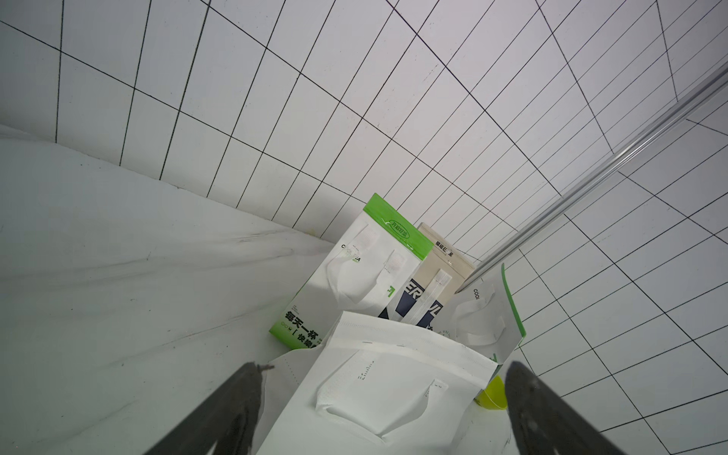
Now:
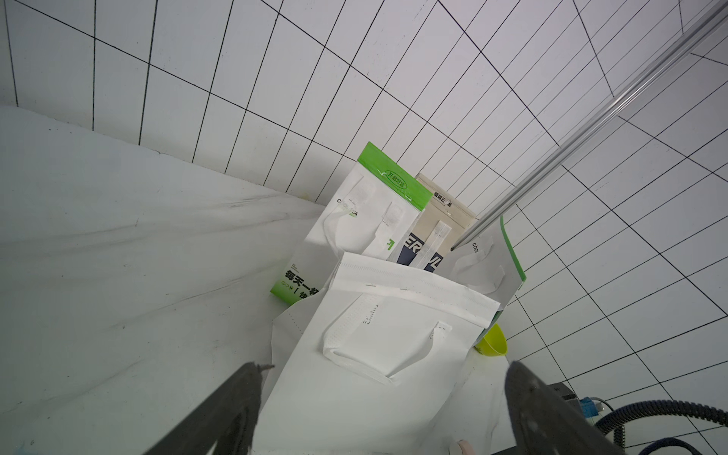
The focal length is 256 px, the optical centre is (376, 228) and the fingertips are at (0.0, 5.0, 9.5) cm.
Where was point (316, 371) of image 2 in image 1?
[307, 427]
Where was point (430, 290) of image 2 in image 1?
[427, 347]
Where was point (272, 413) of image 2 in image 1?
out of view
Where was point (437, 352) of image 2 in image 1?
[432, 412]
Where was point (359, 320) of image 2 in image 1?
[354, 376]
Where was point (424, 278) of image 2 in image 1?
[421, 335]
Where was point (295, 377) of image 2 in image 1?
[287, 432]
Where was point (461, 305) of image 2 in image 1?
[458, 364]
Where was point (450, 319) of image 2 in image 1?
[447, 377]
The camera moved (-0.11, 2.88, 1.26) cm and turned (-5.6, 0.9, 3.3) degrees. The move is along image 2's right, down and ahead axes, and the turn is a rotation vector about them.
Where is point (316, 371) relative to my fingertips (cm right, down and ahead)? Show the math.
In image 1: (307, 427)
Lens distortion: small, but non-square pixels can throw off triangulation
Depth by eye ≈ 26.6 cm
Right of the camera ≈ -6.3 cm
Down from the camera ≈ 13.9 cm
Offset = (right, down, depth) − fingertips = (-6.3, 13.9, 26.6) − (0.0, 5.0, 9.5) = (-6.3, 8.9, 17.1) cm
Between the fingers? no
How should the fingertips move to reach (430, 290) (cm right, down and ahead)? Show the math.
In image 1: (427, 347)
Lens distortion: small, but non-square pixels can throw off triangulation
Depth by eye ≈ 28.1 cm
Right of the camera ≈ 5.9 cm
Down from the camera ≈ 6.3 cm
Offset = (right, down, depth) − fingertips = (5.9, 6.3, 28.1) − (0.0, 5.0, 9.5) = (5.9, 1.3, 18.6) cm
Between the fingers? no
